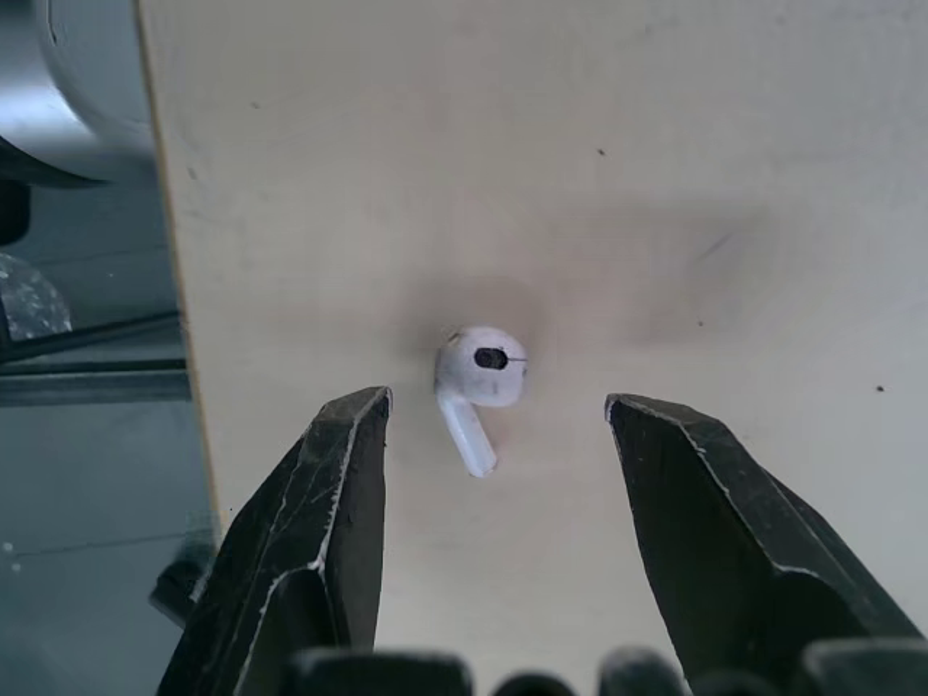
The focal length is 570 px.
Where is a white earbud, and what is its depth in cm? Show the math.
Location: (482, 363)
Endpoints: (461, 455), (489, 328)
Span in the image = √((489 − 461)² + (455 − 328)²) = 130 px
Real span ≈ 2.5 cm
Depth = focal length × real span ÷ span in the image = 570 × 2.5 ÷ 130 = 11.0 cm
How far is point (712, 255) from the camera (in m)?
0.10
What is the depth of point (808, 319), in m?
0.10
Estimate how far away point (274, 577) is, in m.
0.06
